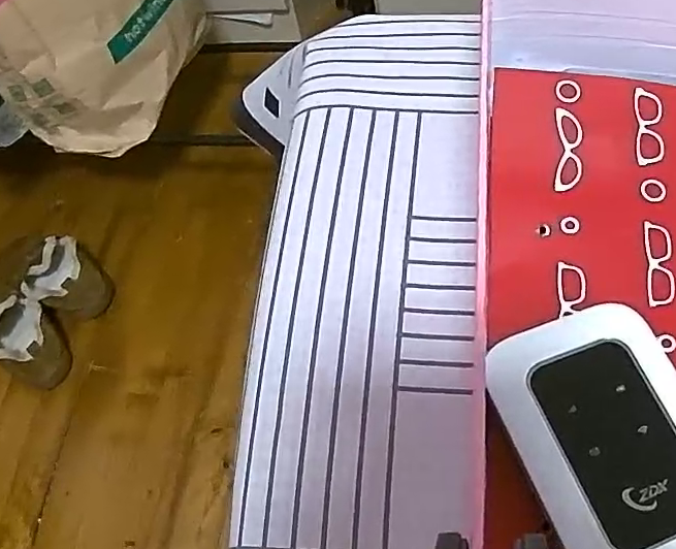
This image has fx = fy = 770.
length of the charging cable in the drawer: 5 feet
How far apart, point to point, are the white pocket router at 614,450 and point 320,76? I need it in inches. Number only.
8.9
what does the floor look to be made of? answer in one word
wood
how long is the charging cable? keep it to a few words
5 feet
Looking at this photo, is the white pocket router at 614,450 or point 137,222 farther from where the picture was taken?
point 137,222
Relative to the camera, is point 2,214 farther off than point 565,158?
Yes
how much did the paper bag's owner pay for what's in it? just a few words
can't tell from the photo
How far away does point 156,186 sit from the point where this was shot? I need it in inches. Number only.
49.8
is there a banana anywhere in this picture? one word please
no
